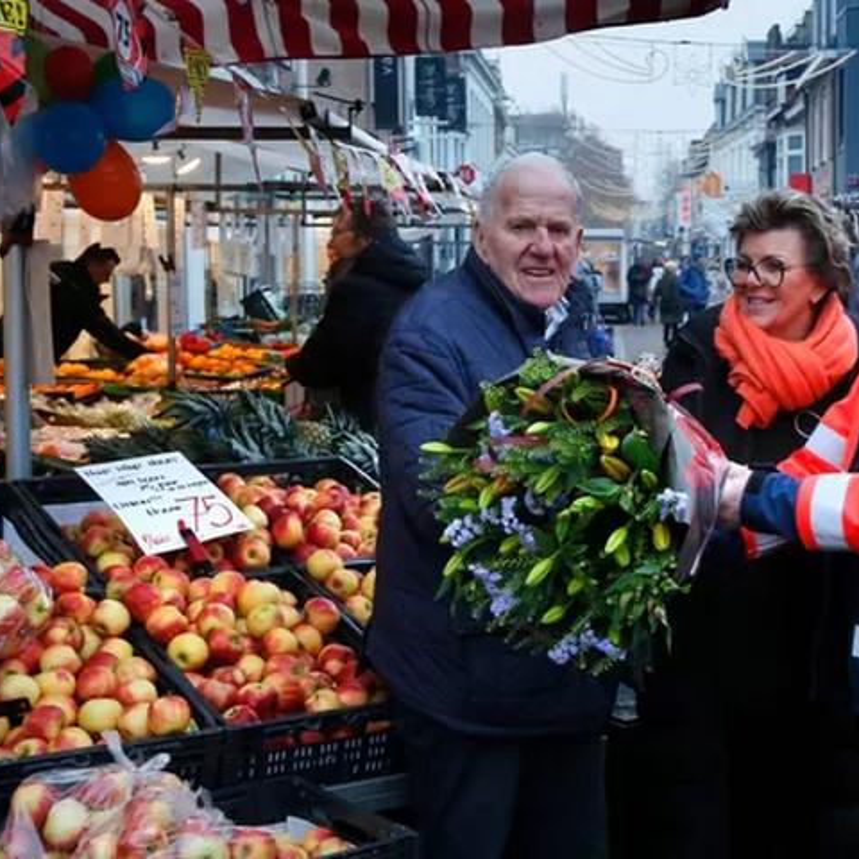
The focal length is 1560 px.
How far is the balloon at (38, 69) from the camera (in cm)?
462.1
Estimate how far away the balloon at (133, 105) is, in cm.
483.2
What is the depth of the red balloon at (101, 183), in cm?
547.7
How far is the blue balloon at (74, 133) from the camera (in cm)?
464.1
